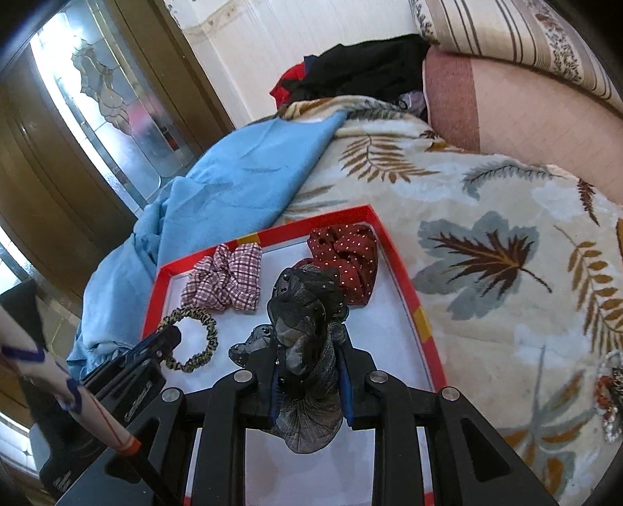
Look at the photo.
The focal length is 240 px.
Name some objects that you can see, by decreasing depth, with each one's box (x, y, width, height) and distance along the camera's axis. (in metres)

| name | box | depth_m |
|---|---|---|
| red cloth | [270, 62, 36, 47] | 0.637 |
| light blue cloth | [67, 112, 279, 266] | 0.398 |
| red cloth | [181, 243, 81, 68] | 0.223 |
| red cloth | [295, 225, 83, 80] | 0.195 |

